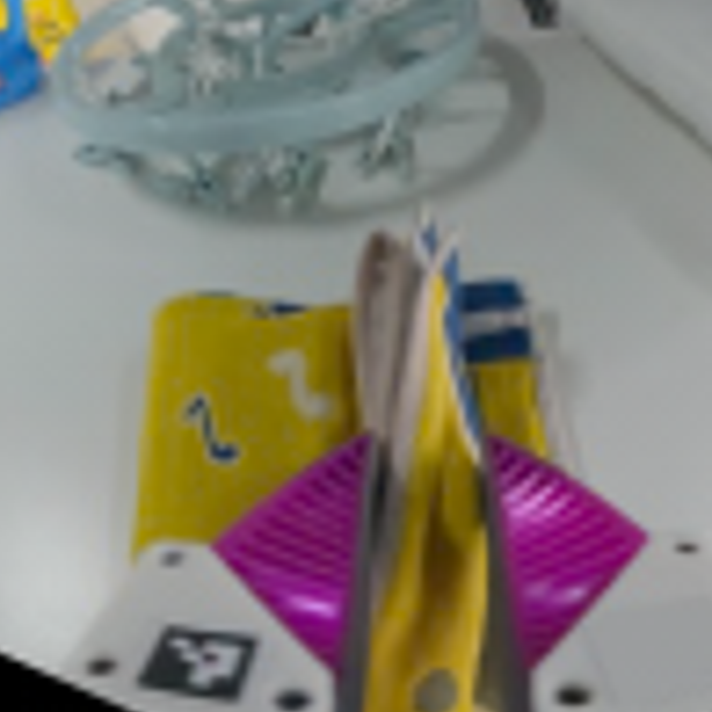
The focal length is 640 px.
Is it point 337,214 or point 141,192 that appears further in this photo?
point 141,192

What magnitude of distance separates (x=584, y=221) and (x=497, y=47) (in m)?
0.236

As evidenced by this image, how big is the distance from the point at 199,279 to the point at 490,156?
20.1 centimetres

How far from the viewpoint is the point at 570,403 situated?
0.277m

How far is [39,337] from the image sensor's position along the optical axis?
322 millimetres

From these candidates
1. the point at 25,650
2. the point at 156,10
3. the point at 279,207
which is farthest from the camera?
the point at 156,10

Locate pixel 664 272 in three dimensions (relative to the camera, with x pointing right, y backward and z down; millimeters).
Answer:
(168, -318, -40)

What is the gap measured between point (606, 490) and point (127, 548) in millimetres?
199

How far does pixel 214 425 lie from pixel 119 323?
121mm

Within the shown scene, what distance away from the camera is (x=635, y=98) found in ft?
1.400

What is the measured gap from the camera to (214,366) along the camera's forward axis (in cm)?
25.4

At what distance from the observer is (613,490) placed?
0.249 m

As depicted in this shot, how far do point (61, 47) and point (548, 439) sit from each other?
0.431 meters

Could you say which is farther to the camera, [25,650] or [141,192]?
[141,192]

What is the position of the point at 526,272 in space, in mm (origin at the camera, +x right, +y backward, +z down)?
(90, -328, -43)

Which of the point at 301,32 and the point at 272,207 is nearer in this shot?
the point at 272,207

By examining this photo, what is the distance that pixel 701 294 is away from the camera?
0.306 metres

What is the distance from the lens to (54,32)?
1292 millimetres

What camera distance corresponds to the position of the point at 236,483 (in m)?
0.225

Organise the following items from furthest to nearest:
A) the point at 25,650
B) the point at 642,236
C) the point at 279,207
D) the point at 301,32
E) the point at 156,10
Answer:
the point at 156,10 → the point at 301,32 → the point at 279,207 → the point at 642,236 → the point at 25,650

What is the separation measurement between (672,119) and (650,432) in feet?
0.896

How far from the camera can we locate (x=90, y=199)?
1.294 ft

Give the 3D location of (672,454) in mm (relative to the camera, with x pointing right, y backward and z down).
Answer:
(135, -254, 49)
